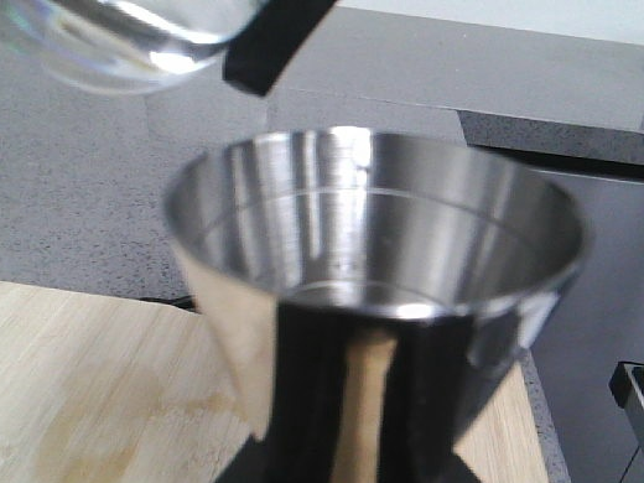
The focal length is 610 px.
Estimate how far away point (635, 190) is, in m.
0.76
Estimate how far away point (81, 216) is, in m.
0.42
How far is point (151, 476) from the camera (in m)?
0.23
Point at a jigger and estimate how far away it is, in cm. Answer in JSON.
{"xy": [373, 273], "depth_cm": 12.0}
